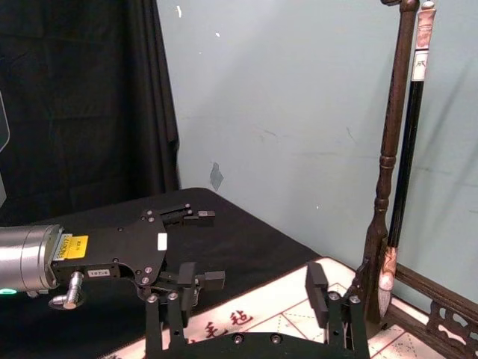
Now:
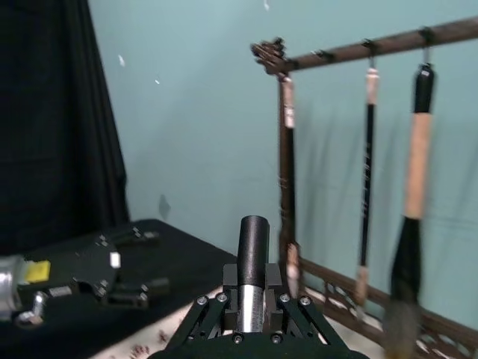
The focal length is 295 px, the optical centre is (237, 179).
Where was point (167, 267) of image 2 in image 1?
[218, 245]
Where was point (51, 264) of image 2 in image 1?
[89, 240]
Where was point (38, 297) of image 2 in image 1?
[74, 278]
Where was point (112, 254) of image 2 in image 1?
[160, 236]
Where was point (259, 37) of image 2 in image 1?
out of view
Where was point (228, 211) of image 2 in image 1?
[290, 188]
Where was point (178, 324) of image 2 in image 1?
[229, 316]
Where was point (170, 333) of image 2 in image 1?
[220, 327]
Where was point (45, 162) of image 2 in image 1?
[99, 121]
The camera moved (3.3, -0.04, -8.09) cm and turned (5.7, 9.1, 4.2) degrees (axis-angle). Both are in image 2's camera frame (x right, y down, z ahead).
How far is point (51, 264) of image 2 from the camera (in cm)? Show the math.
Match in image 1: (89, 240)
Lens distortion: small
With the camera's turn undone = (89, 240) rotated by (-5.7, -9.1, -4.2) degrees = (26, 293)
Disparity in y = 293 - 264 = 29 px
Pixels from centre = 293 - 179 = 114 px
Depth = (focal length * move down - pixels from centre * move ahead) / disparity = (295 * (-0.04) - 114 * (-8.09)) / 29 = (-11.8 - (-922.26)) / 29 = 910.46 / 29 = 31.4 cm
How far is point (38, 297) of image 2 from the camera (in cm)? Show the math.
Match in image 1: (74, 278)
Lens distortion: small
With the camera's turn undone = (74, 278) rotated by (-5.7, -9.1, -4.2) degrees = (7, 341)
Disparity in y = 341 - 297 = 44 px
Pixels from centre = 341 - 179 = 162 px
Depth = (focal length * move down - pixels from centre * move ahead) / disparity = (295 * (-0.04) - 162 * (-8.09)) / 44 = (-11.8 - (-1310.58)) / 44 = 1298.78 / 44 = 29.5 cm
